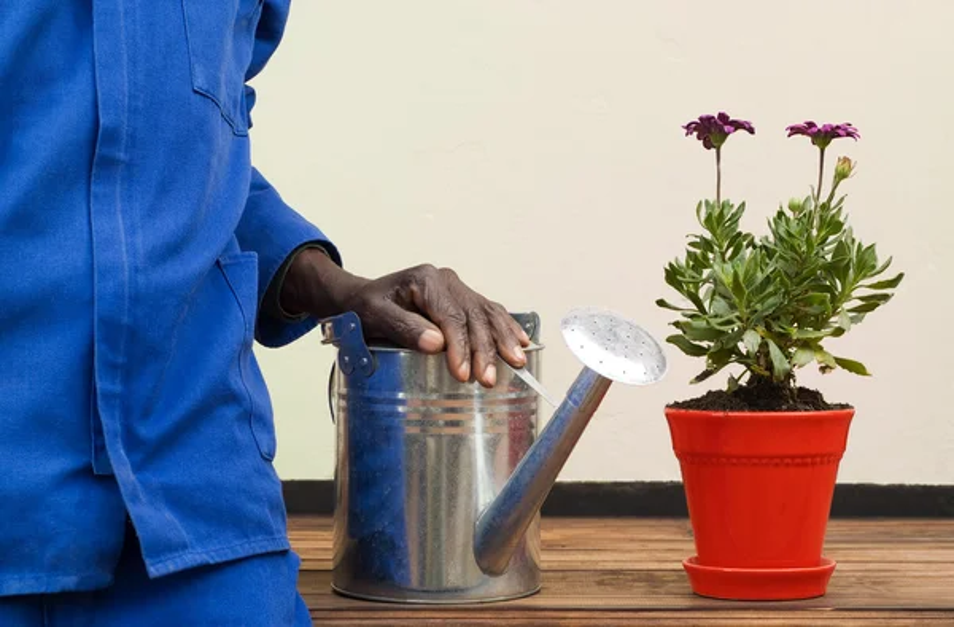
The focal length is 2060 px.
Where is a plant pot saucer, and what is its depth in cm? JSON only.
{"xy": [759, 581], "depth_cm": 193.2}
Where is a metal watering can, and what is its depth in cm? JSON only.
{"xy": [458, 459], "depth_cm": 187.5}
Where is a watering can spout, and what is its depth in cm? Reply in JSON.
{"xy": [566, 427], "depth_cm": 177.5}
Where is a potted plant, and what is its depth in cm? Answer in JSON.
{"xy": [762, 400], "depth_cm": 195.4}
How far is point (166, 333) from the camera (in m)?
1.629
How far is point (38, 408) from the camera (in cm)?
157.1
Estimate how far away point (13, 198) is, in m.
1.569
